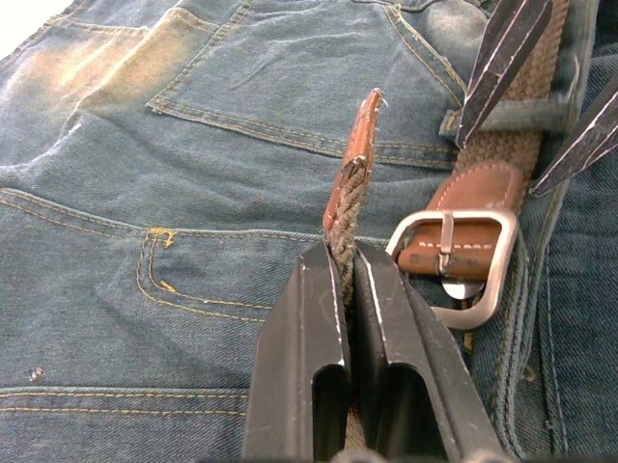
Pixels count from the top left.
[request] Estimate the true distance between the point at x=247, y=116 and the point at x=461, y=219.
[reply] approx 0.145 m
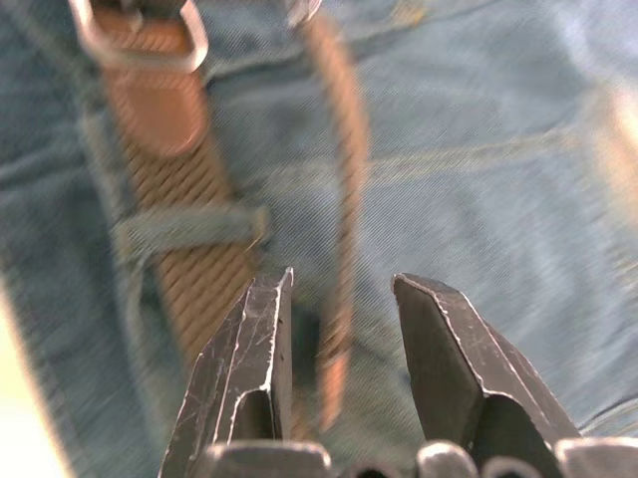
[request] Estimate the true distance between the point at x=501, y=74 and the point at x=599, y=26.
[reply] approx 0.101 m
